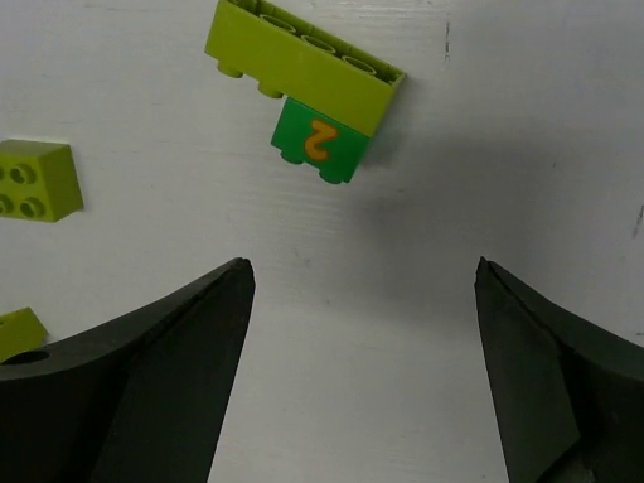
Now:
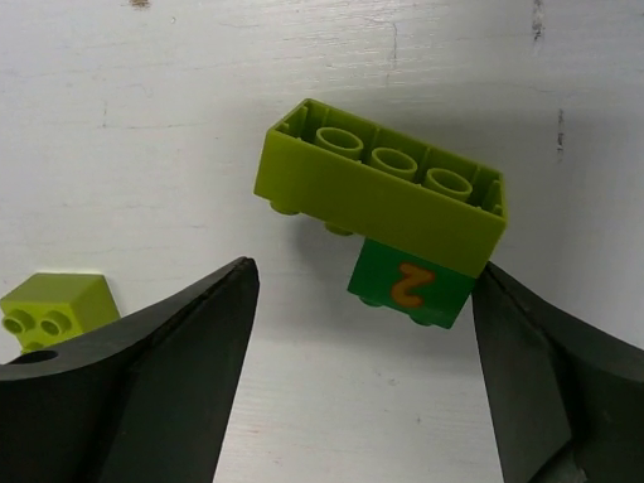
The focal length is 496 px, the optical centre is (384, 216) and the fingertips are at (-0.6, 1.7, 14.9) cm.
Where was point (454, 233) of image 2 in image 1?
[353, 94]
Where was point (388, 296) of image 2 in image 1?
[302, 150]
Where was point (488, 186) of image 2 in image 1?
[388, 75]
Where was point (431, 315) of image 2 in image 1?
[335, 170]
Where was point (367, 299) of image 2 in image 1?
[286, 154]
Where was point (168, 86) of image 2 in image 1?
out of view
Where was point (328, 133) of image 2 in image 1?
[269, 18]
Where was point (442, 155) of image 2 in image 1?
[357, 52]
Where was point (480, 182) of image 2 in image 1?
[385, 73]
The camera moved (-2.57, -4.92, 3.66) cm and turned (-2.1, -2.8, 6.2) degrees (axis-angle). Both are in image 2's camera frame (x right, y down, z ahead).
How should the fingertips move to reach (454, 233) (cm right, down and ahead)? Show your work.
Match in image 1: (353, 94)
Lens distortion: small
With the camera's turn undone = (353, 94) rotated by (2.1, 2.8, -6.2) degrees = (363, 78)
Parallax in y = 78 − 233 = -155 px
Pixels from centre = 78 − 216 = -138 px
Depth = (focal length × move down − pixels from centre × move ahead) / parallax = (496 × (-4.92) − (-138) × 3.66) / (-155) = (-2440.32 − (-505.08)) / (-155) = -1935.24 / (-155) = 12.5 cm
Right of the camera = (x − centre x) × depth / focal length = (454 − 384) × 12.5 / 496 = 1.8 cm
Down from the camera = (y − centre y) × depth / focal length = (233 − 216) × 12.5 / 496 = 0.4 cm
From the fingertips = (right, down, depth) − fingertips = (1.8, 0.4, 12.5) − (-0.6, 1.7, 14.9) = (2.4, -1.3, -2.4) cm
Between the fingers? no
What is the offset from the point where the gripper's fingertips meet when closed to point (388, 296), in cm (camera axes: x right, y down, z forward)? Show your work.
Match in image 1: (302, 150)
Lens distortion: small
With the camera's turn undone = (302, 150) rotated by (2.1, 2.8, -6.2) degrees = (319, 140)
Parallax in y = 140 − 296 = -156 px
Pixels from centre = 140 − 216 = -76 px
Depth = (focal length × move down − pixels from centre × move ahead) / parallax = (496 × (-4.92) − (-76) × 3.66) / (-156) = (-2440.32 − (-278.16)) / (-156) = -2162.16 / (-156) = 13.9 cm
Right of the camera = (x − centre x) × depth / focal length = (388 − 384) × 13.9 / 496 = 0.1 cm
Down from the camera = (y − centre y) × depth / focal length = (296 − 216) × 13.9 / 496 = 2.2 cm
From the fingertips = (right, down, depth) − fingertips = (0.1, 2.2, 13.9) − (-0.6, 1.7, 14.9) = (0.7, 0.5, -1.0) cm
Between the fingers? yes
